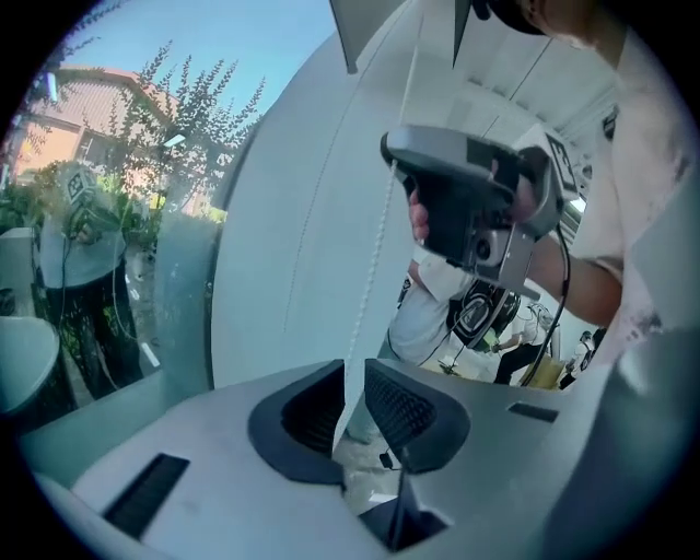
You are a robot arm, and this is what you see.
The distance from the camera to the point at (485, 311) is 55.1 centimeters.
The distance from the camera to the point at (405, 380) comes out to 6.9 centimeters.
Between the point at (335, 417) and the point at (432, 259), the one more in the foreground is the point at (335, 417).
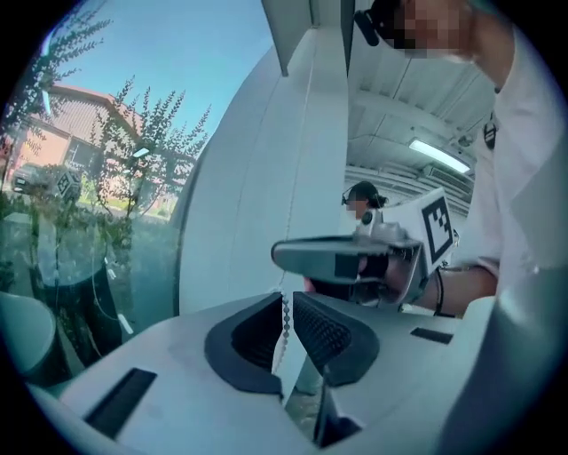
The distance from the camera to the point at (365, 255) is 9.5 centimeters.
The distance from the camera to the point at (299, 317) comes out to 9.1 centimeters.
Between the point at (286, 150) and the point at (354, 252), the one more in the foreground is the point at (354, 252).
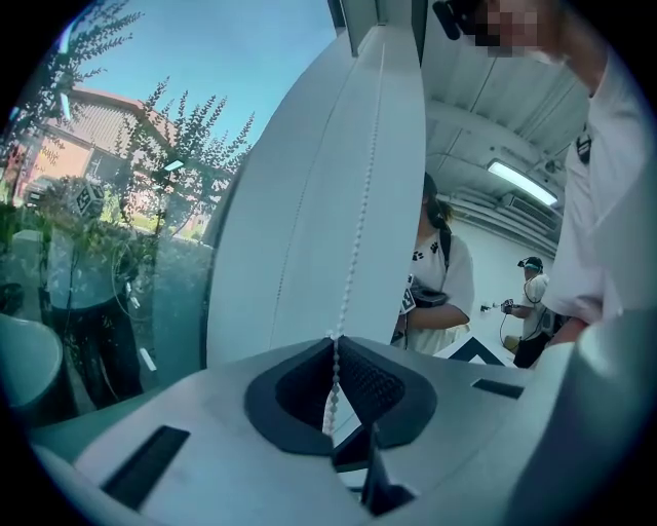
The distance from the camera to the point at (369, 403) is 6.7 centimeters.
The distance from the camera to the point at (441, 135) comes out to 112.0 centimeters.
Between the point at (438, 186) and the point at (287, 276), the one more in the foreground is the point at (287, 276).
